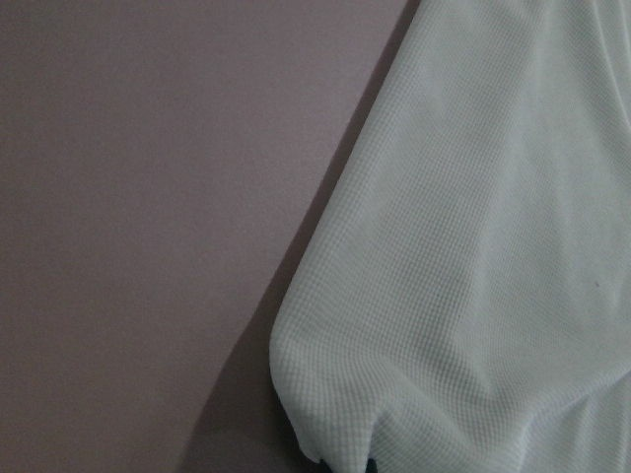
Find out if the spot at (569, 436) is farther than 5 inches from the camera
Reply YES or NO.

YES

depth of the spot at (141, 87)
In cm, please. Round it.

Approximately 15 centimetres

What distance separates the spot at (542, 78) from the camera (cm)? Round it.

Approximately 26 centimetres

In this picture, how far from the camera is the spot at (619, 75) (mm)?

Approximately 312 millimetres

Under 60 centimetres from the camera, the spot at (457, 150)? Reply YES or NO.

YES

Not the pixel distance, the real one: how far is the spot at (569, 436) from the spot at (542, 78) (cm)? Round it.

Approximately 20 centimetres

